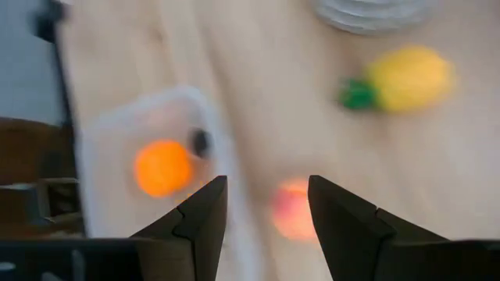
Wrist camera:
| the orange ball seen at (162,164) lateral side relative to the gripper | left |
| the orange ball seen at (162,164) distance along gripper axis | 11.1 cm |
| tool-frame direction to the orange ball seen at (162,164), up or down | down |
